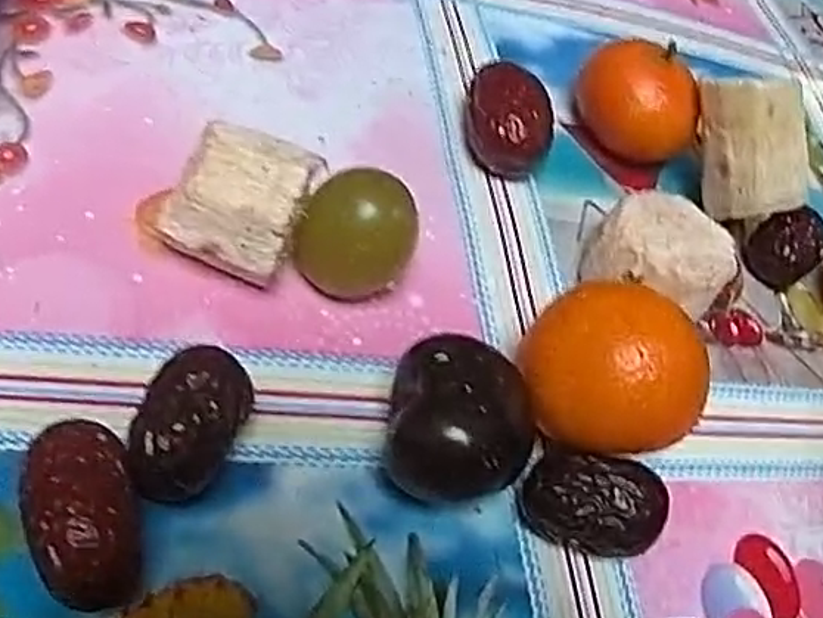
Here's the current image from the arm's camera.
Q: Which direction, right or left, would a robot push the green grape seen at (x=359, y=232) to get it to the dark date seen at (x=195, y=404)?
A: left
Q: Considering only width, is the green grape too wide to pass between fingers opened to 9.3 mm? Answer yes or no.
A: yes
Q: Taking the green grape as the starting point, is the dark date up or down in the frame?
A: down
